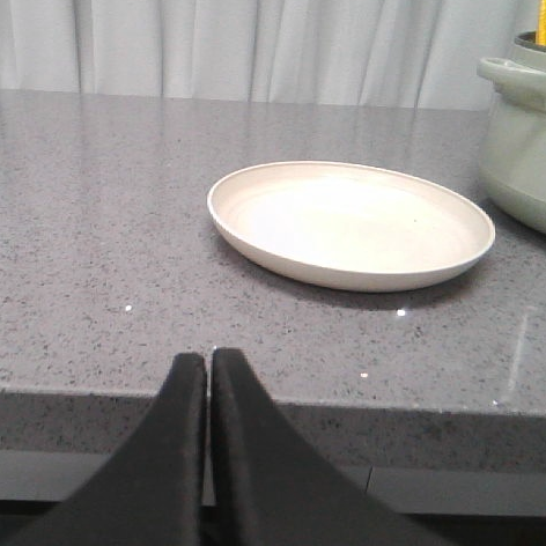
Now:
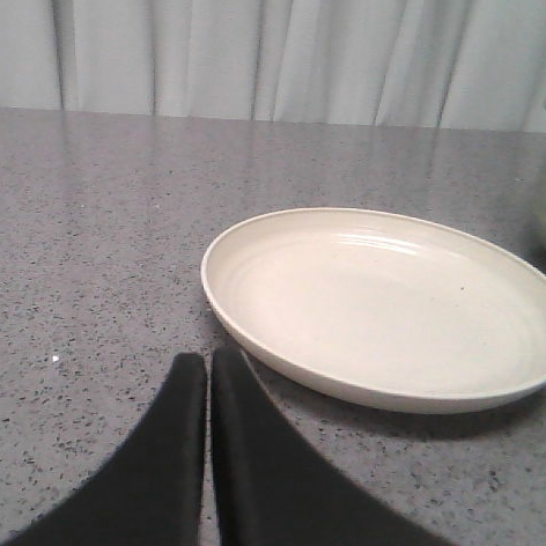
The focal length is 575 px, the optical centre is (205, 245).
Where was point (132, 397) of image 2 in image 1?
[158, 284]
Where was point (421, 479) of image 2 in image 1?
[366, 330]
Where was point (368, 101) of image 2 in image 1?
[353, 84]
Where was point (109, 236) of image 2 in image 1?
[130, 186]
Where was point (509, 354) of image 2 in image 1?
[442, 259]
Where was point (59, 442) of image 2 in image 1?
[107, 308]
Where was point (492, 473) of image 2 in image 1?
[417, 328]
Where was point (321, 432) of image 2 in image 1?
[296, 304]
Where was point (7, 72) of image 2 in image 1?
[32, 58]
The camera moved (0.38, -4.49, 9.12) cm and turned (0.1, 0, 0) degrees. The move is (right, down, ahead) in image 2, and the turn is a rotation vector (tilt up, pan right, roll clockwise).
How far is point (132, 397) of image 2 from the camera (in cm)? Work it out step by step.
Same point in image 1: (158, 284)
Lens distortion: small
Without the rotation = (158, 284) rotated by (-0.1, 0, 0) degrees = (158, 285)
Disparity in y = 285 − 397 = -112 px
Pixels from centre = 285 − 245 = 40 px
Depth = (focal length × move down − pixels from centre × move ahead) / disparity = (575 × (-4.49) − 40 × 9.12) / (-112) = (-2581.75 − 364.8) / (-112) = -2946.55 / (-112) = 26.3 cm
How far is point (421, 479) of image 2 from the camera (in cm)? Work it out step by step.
Same point in image 1: (366, 330)
Lens distortion: small
Without the rotation = (366, 330) rotated by (-0.1, 0, 0) degrees = (366, 331)
Disparity in y = 331 − 479 = -148 px
Pixels from centre = 331 − 245 = 86 px
Depth = (focal length × move down − pixels from centre × move ahead) / disparity = (575 × (-4.49) − 86 × 9.12) / (-148) = (-2581.75 − 784.32) / (-148) = -3366.07 / (-148) = 22.7 cm
